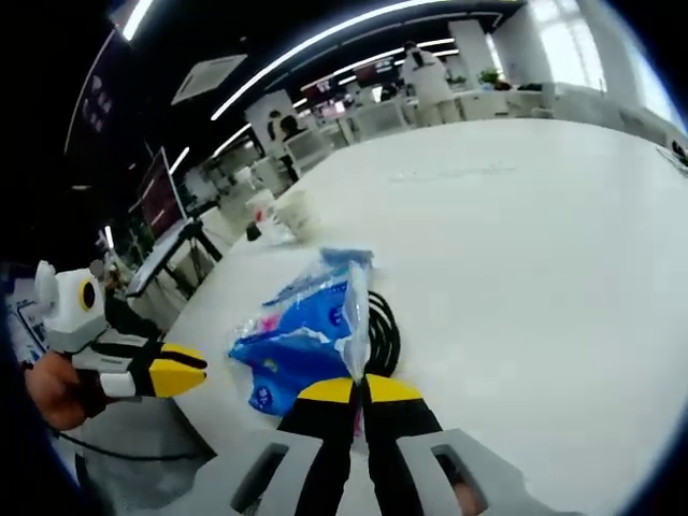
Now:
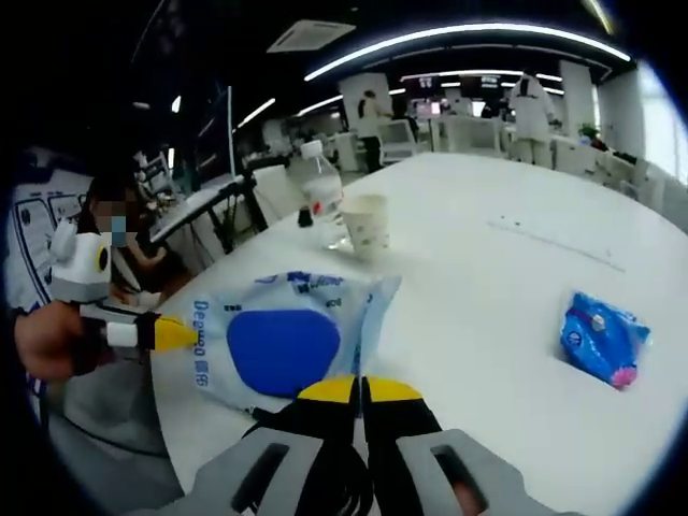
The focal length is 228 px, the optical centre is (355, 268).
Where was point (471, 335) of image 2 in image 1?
[390, 249]
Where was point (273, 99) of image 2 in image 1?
[187, 148]
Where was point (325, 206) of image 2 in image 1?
[265, 211]
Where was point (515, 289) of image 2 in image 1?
[417, 212]
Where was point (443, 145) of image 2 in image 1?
[356, 137]
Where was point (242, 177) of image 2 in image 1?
[192, 219]
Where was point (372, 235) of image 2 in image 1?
[305, 219]
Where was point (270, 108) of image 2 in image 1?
[186, 157]
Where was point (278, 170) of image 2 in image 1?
[214, 211]
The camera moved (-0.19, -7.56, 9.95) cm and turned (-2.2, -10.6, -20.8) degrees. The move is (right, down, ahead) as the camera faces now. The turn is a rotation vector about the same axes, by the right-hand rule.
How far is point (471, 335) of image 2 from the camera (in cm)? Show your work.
In image 1: (390, 249)
Lens distortion: too large to triangulate
Depth: about 19.7 cm
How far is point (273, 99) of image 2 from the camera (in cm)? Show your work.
In image 1: (187, 148)
Lens distortion: too large to triangulate
Depth: about 394.2 cm
